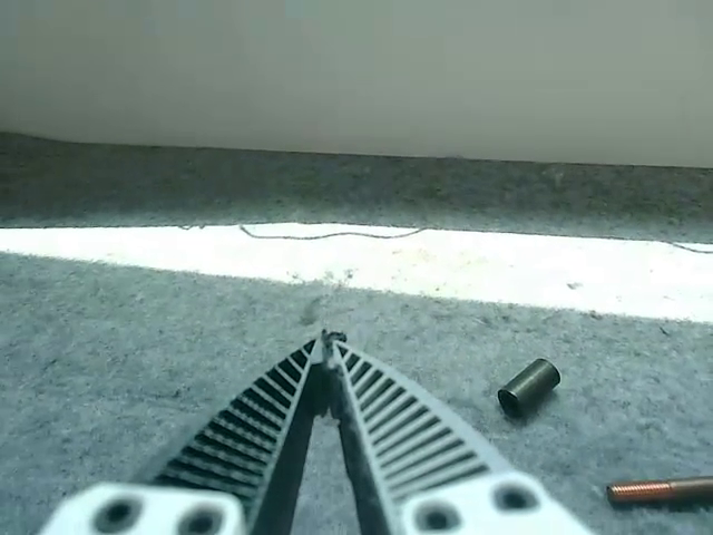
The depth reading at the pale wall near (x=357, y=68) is 45.5 cm.
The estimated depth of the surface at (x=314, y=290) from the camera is 36.0 cm.
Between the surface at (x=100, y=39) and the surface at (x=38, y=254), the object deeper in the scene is the surface at (x=100, y=39).
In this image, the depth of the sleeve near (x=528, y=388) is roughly 27.7 cm.
